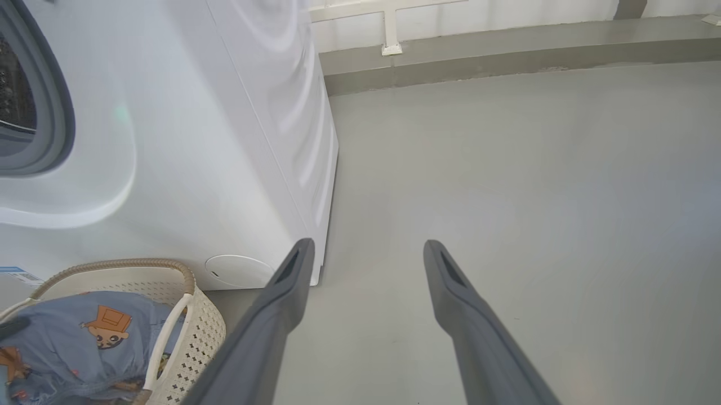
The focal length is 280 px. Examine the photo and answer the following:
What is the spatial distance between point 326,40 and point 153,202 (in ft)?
2.915

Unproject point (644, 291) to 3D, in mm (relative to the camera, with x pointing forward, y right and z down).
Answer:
(383, 416, 132)

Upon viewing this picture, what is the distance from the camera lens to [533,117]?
70.9 centimetres

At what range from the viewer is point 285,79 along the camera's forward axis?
36.4 centimetres

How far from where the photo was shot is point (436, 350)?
380 mm

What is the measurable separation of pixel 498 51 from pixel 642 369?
87.0 centimetres

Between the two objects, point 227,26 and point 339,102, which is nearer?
point 227,26

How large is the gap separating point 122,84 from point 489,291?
0.503 m

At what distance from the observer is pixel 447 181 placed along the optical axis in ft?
1.969

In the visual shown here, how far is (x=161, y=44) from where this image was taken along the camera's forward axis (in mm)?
194

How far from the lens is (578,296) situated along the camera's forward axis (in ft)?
1.300

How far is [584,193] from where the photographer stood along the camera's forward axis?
52.0 cm

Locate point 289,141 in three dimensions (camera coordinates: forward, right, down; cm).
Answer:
(36.9, -9.3, -7.9)

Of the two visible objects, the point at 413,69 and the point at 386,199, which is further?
the point at 413,69

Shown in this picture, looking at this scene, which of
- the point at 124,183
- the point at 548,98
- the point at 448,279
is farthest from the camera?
the point at 548,98

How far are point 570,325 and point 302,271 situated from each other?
0.448 meters

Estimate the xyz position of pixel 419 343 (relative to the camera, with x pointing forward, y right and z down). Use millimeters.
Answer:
(390, 86, 203)

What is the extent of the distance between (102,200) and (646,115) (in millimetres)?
1102

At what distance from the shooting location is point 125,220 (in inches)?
13.49

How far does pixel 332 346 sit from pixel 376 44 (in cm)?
96.9

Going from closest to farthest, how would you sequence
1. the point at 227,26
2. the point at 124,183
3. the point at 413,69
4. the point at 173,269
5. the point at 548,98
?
1. the point at 227,26
2. the point at 124,183
3. the point at 173,269
4. the point at 548,98
5. the point at 413,69

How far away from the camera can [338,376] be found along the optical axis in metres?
0.377

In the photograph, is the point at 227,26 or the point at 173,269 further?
the point at 173,269
